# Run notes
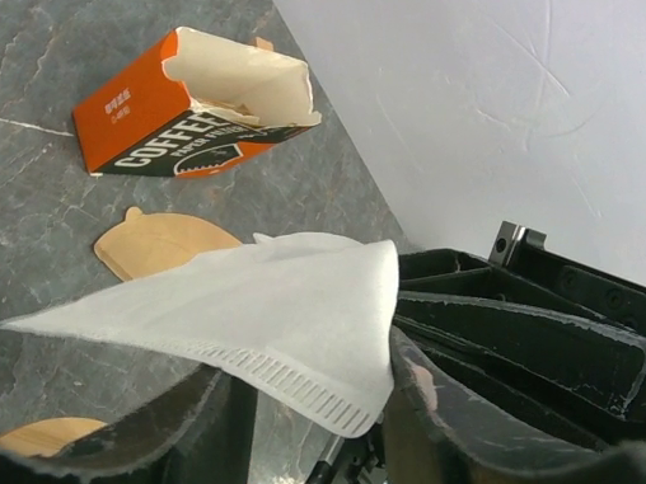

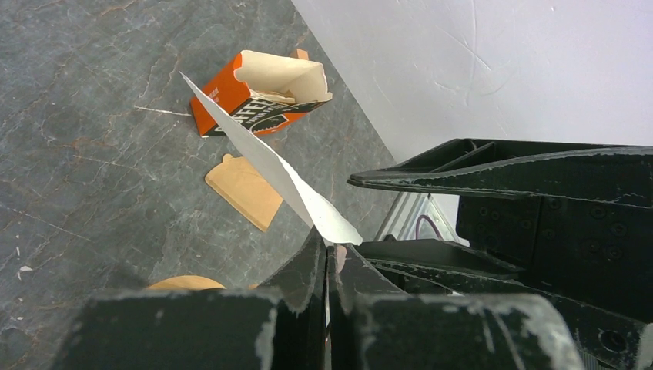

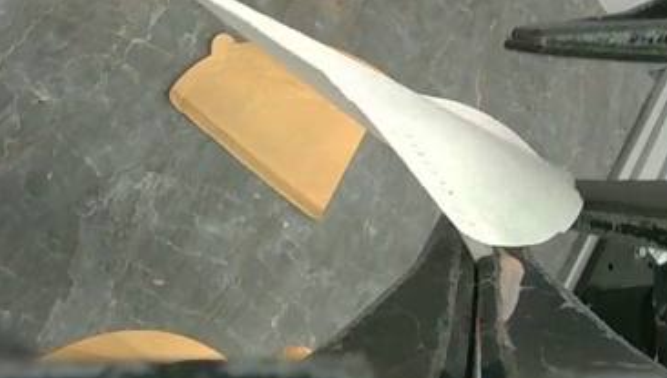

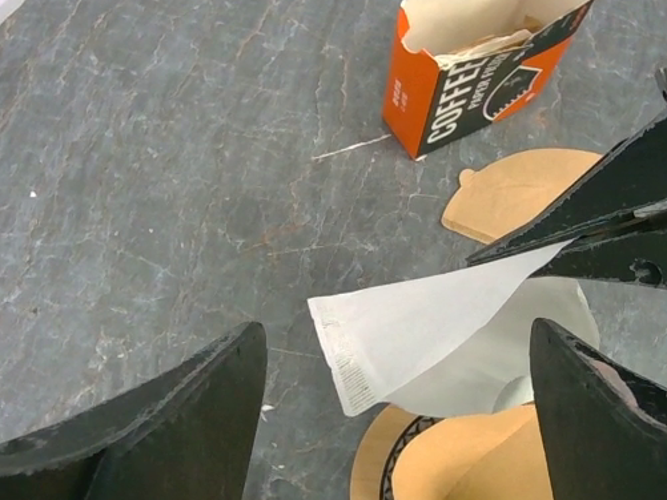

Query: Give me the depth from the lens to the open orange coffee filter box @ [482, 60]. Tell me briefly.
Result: Around 0.370 metres.
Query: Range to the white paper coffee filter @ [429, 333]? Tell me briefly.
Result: Roughly 0.189 metres from the viewpoint.
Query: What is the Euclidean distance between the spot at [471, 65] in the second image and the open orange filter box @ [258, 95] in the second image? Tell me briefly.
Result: Somewhere around 0.431 metres.
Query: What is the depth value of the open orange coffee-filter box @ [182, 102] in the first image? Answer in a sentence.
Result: The open orange coffee-filter box @ [182, 102] in the first image sits about 0.347 metres away.
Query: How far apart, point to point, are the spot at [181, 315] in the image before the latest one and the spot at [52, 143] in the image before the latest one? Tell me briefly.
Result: Straight line: 0.107 metres.
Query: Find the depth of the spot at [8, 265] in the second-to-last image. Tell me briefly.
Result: About 0.397 metres from the camera.
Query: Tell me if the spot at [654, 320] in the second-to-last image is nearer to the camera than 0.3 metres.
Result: no
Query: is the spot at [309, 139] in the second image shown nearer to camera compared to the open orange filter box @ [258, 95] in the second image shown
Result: no
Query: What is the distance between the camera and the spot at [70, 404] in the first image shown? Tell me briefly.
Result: Around 0.370 metres.
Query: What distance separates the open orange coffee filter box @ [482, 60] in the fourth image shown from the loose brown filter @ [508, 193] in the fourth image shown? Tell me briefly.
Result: Just about 0.135 metres.
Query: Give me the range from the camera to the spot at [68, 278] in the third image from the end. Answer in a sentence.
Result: It's 0.319 metres away.
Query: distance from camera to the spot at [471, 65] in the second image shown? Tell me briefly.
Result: 0.613 metres, roughly.
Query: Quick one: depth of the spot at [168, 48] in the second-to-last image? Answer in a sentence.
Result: The camera is 0.457 metres from the spot at [168, 48] in the second-to-last image.
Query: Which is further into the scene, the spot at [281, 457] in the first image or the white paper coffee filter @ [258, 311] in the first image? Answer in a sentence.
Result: The spot at [281, 457] in the first image is more distant.
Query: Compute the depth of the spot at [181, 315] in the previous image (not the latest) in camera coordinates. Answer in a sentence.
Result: The depth is 0.437 metres.
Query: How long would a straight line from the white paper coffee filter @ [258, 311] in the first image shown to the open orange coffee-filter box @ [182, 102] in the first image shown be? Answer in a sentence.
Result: I get 0.240 metres.
